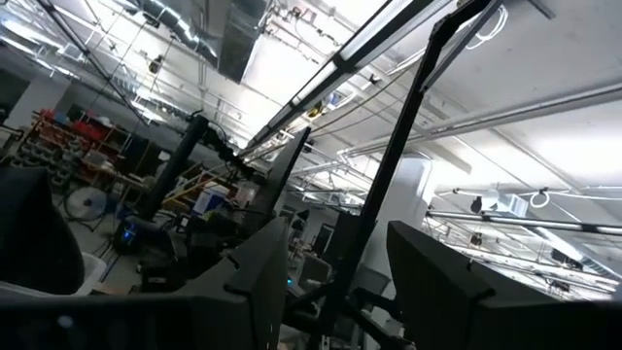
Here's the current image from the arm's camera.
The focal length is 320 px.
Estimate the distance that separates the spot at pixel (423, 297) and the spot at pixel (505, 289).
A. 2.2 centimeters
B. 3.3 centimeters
A.
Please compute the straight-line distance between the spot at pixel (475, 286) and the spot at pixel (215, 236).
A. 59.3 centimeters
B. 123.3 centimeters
A.
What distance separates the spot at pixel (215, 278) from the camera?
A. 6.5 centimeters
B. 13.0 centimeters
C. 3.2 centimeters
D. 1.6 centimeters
A.
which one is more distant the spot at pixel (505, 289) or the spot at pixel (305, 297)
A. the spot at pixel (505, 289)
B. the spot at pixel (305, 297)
B.
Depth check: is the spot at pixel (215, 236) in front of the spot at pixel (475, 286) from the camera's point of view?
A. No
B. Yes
A.
